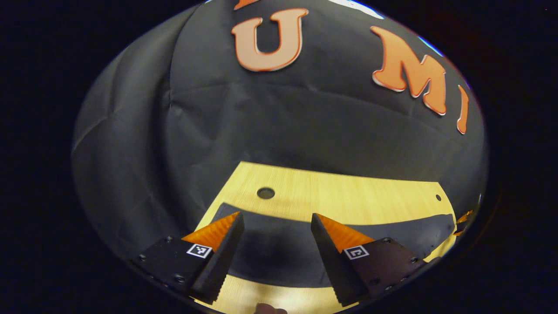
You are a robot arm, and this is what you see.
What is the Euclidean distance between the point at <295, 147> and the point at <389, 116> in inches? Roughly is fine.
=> 15 inches
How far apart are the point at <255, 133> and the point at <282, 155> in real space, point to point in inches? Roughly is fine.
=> 6 inches
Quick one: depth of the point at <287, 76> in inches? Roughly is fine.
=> 15 inches
